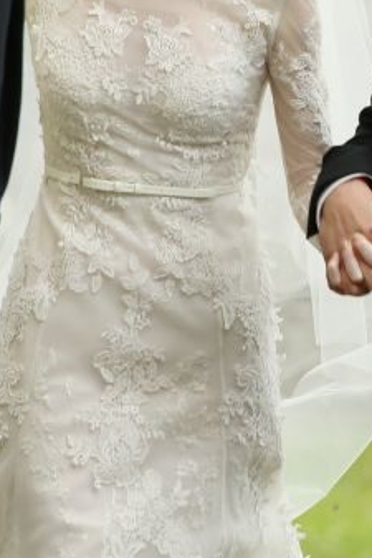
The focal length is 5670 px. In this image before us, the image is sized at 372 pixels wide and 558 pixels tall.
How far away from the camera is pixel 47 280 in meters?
12.3

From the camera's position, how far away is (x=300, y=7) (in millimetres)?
12456

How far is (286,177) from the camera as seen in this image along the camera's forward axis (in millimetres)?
12788

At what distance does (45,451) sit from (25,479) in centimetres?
7

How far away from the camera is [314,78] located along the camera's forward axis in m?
12.4

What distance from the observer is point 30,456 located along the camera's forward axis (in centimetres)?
1209

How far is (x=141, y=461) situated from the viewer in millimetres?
12277

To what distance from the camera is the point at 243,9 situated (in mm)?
12383

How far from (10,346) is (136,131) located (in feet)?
1.79

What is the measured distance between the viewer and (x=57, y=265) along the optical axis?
40.3 feet

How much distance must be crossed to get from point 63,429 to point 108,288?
1.11ft

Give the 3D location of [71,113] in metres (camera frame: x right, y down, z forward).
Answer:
(-0.25, -0.36, 12.26)

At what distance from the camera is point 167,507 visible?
12.3 meters

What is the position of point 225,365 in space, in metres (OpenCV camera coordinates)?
(0.09, 0.19, 12.46)

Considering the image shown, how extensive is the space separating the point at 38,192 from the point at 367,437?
1535 millimetres

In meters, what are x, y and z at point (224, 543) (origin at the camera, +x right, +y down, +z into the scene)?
(0.08, 0.58, 12.45)

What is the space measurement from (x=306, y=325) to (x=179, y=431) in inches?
64.5

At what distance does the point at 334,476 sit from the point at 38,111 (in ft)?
4.60
